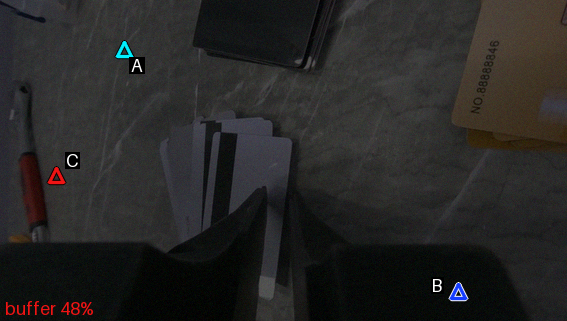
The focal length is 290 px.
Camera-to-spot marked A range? 26.3 cm
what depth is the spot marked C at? 36.4 cm
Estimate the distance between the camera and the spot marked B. 3.0 cm
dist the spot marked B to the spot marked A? 30.9 cm
